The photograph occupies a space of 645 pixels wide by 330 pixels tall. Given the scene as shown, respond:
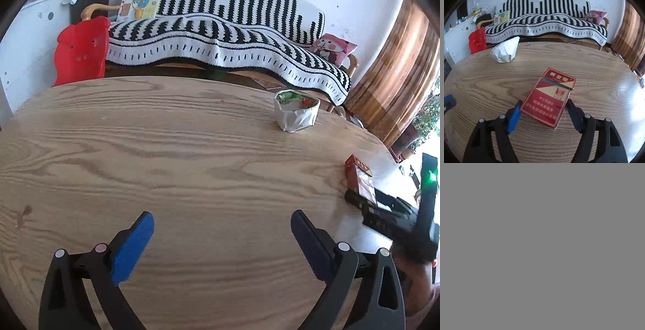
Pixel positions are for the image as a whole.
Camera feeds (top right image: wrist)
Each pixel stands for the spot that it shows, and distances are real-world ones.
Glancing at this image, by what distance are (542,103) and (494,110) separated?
0.09 m

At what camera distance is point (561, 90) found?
0.371 feet

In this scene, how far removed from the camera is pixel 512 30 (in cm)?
58.6

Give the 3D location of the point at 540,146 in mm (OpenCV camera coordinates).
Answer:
(-6, 95, 83)

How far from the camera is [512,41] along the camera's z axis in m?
0.15

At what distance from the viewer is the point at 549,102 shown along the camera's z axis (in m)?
0.10

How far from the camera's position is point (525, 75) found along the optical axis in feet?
0.53

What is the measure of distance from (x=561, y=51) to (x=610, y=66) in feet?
0.57

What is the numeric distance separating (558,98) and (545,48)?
17.4cm

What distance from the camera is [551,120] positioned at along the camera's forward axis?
9.0cm

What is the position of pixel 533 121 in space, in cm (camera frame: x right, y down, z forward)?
(-1.7, 6.1, 10.8)

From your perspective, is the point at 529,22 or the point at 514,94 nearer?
the point at 514,94

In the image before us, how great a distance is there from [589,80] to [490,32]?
99.5 cm

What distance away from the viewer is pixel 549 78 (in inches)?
4.95

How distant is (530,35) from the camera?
0.63 m

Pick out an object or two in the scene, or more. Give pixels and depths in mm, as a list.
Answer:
- wood-grain table (594,62): 188 mm
- white wrapper (505,50): 147 mm
- red cigarette pack (548,99): 106 mm
- sofa throw (544,27): 584 mm

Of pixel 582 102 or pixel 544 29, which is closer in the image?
pixel 582 102

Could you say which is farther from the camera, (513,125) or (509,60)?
(509,60)
